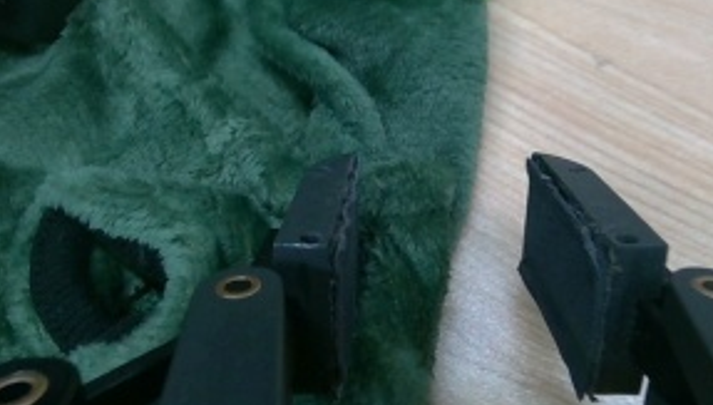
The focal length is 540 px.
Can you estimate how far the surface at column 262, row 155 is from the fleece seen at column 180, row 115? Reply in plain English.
The estimated distance from the surface at column 262, row 155 to the fleece seen at column 180, row 115 is 1.4 in.
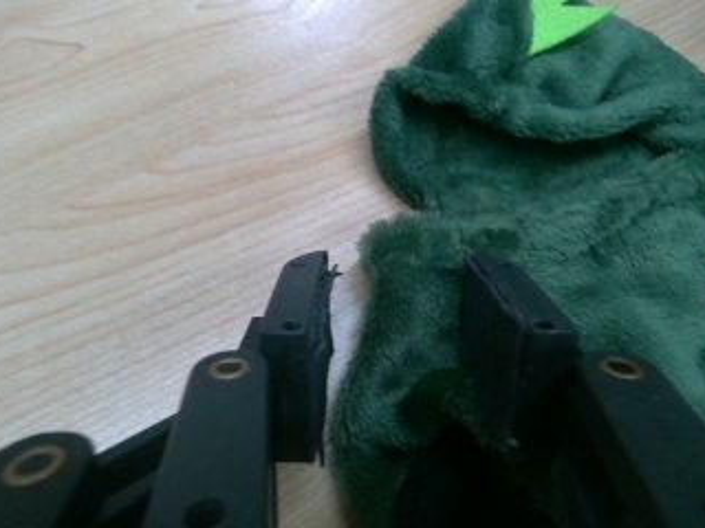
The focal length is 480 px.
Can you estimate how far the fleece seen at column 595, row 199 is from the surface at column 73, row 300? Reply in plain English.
The estimated distance from the fleece seen at column 595, row 199 to the surface at column 73, row 300 is 5.0 in.
